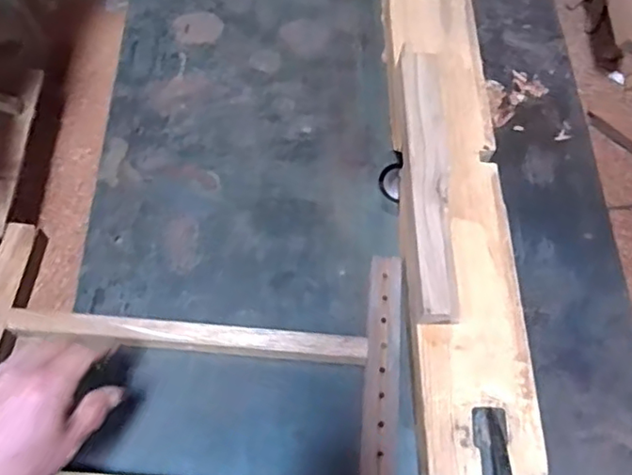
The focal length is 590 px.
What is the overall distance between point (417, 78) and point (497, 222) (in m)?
0.18

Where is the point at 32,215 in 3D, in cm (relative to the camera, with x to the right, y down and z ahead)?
(-76.5, -5.8, 161.6)

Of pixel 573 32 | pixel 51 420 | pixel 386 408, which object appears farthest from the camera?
pixel 573 32

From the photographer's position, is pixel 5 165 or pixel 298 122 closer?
pixel 298 122

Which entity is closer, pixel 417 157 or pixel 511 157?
pixel 417 157

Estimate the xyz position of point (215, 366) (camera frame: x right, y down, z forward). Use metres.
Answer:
(-0.095, 0.123, 0.565)

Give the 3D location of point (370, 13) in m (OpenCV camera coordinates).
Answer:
(0.072, -0.299, 0.792)

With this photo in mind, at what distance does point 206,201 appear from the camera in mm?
645

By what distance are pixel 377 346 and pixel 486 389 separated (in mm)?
104

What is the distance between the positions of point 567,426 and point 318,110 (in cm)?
43.4

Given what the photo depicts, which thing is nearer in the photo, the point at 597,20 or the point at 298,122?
the point at 298,122

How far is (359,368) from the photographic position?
1.819 ft

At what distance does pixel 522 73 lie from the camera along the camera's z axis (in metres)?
0.75

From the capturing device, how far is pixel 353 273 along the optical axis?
614 millimetres

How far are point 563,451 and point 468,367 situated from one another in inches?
4.94

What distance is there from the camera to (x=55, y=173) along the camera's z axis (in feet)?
5.17

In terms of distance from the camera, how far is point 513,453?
0.50 meters

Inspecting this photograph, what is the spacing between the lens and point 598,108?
5.898ft

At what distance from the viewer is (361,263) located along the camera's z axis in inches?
24.35

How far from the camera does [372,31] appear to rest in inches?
30.44

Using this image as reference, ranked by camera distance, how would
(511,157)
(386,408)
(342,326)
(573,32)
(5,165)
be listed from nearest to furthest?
(386,408) < (342,326) < (511,157) < (5,165) < (573,32)

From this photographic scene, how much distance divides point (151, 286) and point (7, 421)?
224 millimetres

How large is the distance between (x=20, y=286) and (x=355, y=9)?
535 millimetres
